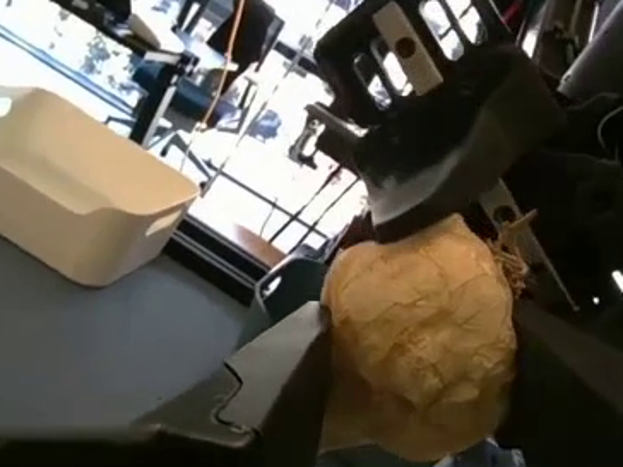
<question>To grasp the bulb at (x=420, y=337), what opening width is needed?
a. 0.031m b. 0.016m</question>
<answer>a.</answer>
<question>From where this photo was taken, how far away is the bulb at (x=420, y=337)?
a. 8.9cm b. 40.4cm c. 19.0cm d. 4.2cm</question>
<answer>a.</answer>
